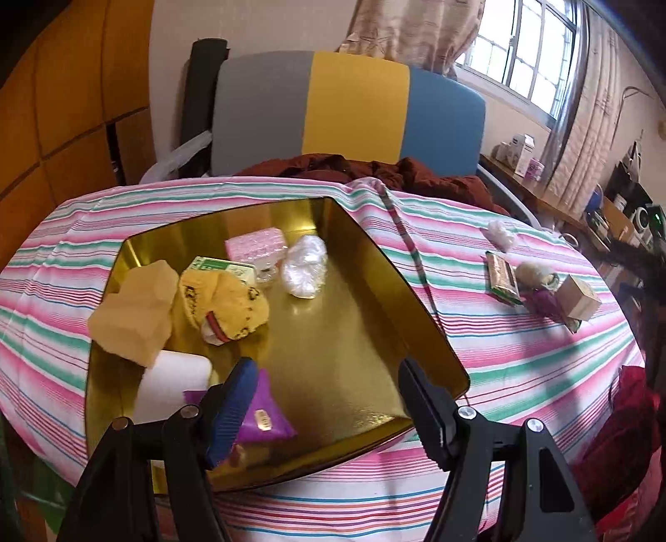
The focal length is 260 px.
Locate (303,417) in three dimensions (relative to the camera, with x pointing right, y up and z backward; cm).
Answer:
(-1.9, -9.7, -18.2)

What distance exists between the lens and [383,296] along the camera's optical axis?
0.255 meters

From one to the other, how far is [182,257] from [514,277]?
479mm

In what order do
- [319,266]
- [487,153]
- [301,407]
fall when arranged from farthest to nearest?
[487,153] → [319,266] → [301,407]

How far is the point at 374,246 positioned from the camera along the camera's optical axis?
24.9 cm

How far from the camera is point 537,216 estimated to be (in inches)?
35.14

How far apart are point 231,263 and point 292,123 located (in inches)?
32.18

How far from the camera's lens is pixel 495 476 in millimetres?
144

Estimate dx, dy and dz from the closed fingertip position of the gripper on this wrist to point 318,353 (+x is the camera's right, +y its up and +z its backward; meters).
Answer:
(-0.008, -0.020, -0.092)

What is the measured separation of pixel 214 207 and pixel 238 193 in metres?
0.057

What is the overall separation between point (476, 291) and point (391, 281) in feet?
0.529

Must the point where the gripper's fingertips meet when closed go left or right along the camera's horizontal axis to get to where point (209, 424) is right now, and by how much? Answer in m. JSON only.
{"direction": "left", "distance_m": 0.038}

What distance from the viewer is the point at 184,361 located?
0.576 feet

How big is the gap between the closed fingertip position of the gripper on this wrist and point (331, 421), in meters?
0.083

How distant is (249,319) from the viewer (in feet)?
0.640

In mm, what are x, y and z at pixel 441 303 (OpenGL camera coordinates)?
(134, -13, -278)

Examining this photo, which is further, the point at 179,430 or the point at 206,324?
the point at 206,324

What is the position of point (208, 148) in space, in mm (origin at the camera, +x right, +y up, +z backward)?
(-496, 599, -870)

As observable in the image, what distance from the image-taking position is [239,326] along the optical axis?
0.192 metres

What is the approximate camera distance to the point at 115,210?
37.0cm

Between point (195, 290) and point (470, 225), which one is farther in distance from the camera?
point (470, 225)

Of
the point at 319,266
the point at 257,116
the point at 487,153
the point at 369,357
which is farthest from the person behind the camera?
the point at 487,153

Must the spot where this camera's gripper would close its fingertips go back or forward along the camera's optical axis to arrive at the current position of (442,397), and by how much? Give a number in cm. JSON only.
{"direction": "back", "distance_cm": 4.9}

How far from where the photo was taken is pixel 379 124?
2.626ft

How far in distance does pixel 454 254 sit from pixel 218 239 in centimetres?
34.2

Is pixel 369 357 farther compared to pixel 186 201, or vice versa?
pixel 186 201

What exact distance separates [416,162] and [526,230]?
44.1cm
